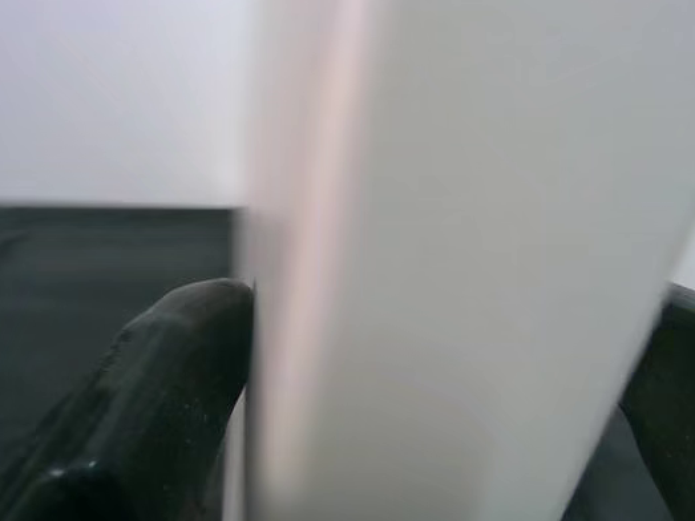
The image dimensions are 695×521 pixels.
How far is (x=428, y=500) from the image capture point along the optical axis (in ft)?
0.23

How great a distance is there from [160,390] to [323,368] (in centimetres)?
1.9

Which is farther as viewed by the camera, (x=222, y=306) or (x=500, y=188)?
(x=222, y=306)

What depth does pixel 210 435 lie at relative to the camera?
0.07 meters

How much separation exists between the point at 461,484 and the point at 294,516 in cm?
2.2

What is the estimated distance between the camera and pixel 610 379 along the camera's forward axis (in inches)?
2.68

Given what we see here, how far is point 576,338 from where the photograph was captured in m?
0.06

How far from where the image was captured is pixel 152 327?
0.228ft

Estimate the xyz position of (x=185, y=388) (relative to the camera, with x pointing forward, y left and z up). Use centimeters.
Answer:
(6.5, 1.9, -1.5)

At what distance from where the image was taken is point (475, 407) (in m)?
0.06

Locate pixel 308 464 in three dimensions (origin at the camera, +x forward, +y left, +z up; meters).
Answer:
(0.066, 0.005, -0.025)

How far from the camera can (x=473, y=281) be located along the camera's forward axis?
2.28 inches

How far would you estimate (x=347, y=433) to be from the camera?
0.06 m

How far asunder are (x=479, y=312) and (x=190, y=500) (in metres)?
0.04

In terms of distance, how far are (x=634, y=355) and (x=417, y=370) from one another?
31 mm

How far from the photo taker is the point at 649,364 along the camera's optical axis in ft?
0.24

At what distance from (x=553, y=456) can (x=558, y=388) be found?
1.1 cm

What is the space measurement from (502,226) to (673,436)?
40 mm

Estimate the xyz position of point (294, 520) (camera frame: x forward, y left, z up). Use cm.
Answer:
(6.8, 0.7, -3.3)
